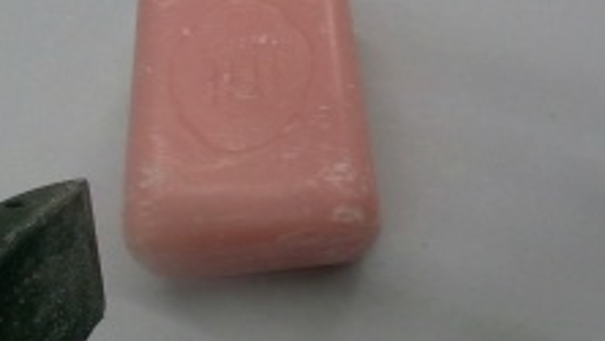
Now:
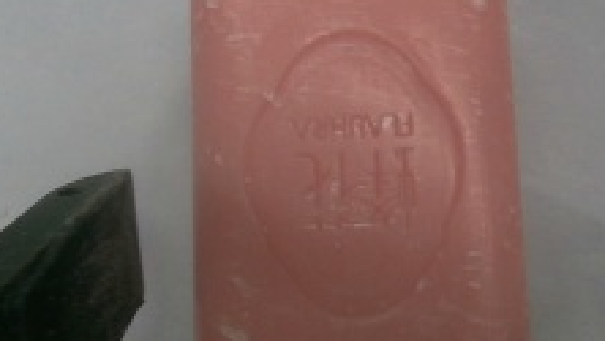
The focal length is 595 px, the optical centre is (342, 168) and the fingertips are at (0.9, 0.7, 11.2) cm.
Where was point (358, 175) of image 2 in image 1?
[242, 69]
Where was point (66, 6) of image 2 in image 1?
[54, 43]
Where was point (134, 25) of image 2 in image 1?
[103, 51]
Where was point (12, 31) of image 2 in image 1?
[12, 60]
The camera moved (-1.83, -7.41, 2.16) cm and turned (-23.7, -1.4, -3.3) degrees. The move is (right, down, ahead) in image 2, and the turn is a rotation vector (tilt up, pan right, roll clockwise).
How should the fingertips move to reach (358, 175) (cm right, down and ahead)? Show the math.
In image 1: (242, 69)
Lens distortion: small
Without the rotation = (242, 69) rotated by (23.7, 1.4, 3.3) degrees = (255, -226)
Parallax in y = -226 - 175 = -401 px
Pixels from centre = -226 - 168 = -394 px
Depth = (focal length * move down - pixels from centre * move ahead) / parallax = (595 * (-7.41) - (-394) * 2.16) / (-401) = (-4408.95 - (-851.04)) / (-401) = -3557.91 / (-401) = 8.9 cm
Right of the camera = (x - centre x) * depth / focal length = (358 - 342) * 8.9 / 595 = 0.2 cm
Down from the camera = (y - centre y) * depth / focal length = (175 - 168) * 8.9 / 595 = 0.1 cm
From the fingertips = (right, down, depth) - fingertips = (0.2, 0.1, 8.9) - (0.9, 0.7, 11.2) = (-0.7, -0.6, -2.3) cm
Between the fingers? maybe
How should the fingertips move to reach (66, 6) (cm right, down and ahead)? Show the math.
In image 1: (54, 43)
Lens distortion: small
Without the rotation = (54, 43) rotated by (23.7, 1.4, 3.3) degrees = (31, -275)
Parallax in y = -275 - 6 = -281 px
Pixels from centre = -275 - 168 = -443 px
Depth = (focal length * move down - pixels from centre * move ahead) / parallax = (595 * (-7.41) - (-443) * 2.16) / (-281) = (-4408.95 - (-956.88)) / (-281) = -3452.07 / (-281) = 12.3 cm
Right of the camera = (x - centre x) * depth / focal length = (66 - 342) * 12.3 / 595 = -5.7 cm
Down from the camera = (y - centre y) * depth / focal length = (6 - 168) * 12.3 / 595 = -3.3 cm
From the fingertips = (right, down, depth) - fingertips = (-5.7, -3.3, 12.3) - (0.9, 0.7, 11.2) = (-6.6, -4.0, 1.1) cm
Between the fingers? no
